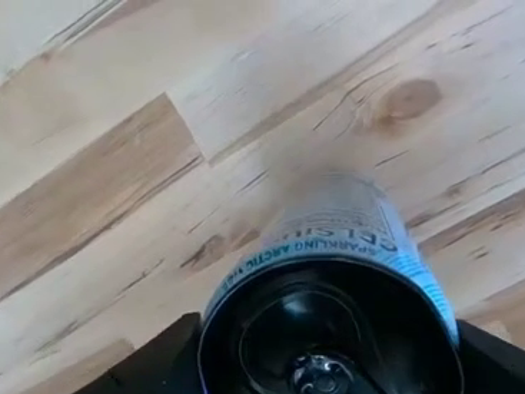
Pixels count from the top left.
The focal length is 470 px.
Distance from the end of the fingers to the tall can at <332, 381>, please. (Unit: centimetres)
approx 1.8 centimetres
